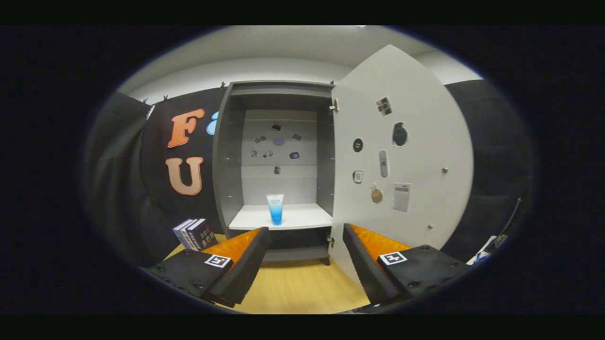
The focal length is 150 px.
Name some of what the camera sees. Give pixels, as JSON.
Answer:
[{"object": "grey cabinet", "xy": [226, 156]}, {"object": "blue-and-white tube", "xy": [275, 208]}]

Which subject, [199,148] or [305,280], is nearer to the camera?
[305,280]

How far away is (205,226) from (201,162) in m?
0.495

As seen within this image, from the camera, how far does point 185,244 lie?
476 mm

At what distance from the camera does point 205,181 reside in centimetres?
86.1

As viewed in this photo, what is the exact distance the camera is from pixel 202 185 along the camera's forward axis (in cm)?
85.6

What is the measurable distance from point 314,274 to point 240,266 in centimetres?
59.8

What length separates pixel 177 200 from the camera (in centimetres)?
81.2

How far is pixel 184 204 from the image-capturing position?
2.715 feet

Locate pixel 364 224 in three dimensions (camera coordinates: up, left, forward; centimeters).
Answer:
(-14.7, -15.7, 37.6)

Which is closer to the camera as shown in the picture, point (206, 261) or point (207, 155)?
point (206, 261)

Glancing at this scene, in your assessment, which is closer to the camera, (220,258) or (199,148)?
(220,258)

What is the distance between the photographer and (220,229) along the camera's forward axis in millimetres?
895

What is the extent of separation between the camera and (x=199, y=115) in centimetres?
82.3

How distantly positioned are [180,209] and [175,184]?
206mm

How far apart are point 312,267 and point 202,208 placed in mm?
811

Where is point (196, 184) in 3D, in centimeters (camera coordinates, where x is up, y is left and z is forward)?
(-6.7, 72.1, 84.5)

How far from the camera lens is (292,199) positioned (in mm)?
862
